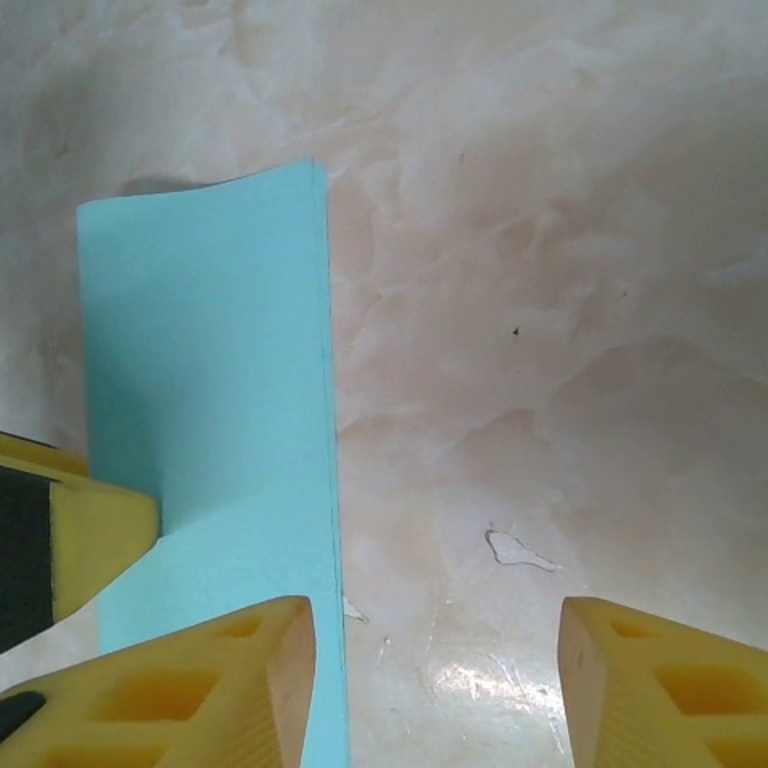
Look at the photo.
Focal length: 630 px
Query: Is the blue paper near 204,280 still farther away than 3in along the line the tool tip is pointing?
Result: yes
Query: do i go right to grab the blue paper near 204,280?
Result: no
